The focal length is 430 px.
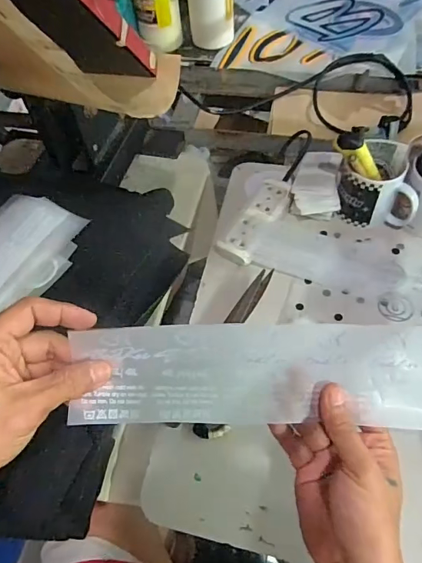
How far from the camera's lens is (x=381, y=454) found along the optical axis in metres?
0.333

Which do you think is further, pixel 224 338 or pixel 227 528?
pixel 227 528

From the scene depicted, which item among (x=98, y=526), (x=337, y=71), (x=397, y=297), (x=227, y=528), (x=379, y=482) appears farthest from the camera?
(x=337, y=71)

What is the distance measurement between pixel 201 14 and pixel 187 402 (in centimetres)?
83.6

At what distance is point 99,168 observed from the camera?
64.8 cm

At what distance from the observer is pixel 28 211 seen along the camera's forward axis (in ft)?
1.553

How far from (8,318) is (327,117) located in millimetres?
701

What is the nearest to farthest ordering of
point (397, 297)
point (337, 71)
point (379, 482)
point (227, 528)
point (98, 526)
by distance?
1. point (379, 482)
2. point (227, 528)
3. point (98, 526)
4. point (397, 297)
5. point (337, 71)

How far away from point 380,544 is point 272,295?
0.334m

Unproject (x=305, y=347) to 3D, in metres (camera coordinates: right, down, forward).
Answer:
(0.074, 0.051, 0.339)

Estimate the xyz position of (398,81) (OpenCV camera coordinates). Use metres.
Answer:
(0.351, -0.373, 0.803)

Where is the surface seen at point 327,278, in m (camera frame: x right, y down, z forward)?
(0.161, -0.005, 0.595)

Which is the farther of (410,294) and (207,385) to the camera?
(410,294)

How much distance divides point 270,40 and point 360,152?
1.654 feet

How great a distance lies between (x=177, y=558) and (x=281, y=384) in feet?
1.166

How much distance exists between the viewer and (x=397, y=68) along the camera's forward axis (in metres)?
0.790

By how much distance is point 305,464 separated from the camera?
36.0 centimetres

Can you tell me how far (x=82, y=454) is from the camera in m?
0.363

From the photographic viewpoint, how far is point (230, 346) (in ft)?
1.083

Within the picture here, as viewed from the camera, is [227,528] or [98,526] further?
[98,526]

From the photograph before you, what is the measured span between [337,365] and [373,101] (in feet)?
2.052

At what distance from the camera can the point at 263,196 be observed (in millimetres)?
655

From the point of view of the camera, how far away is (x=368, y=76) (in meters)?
0.806
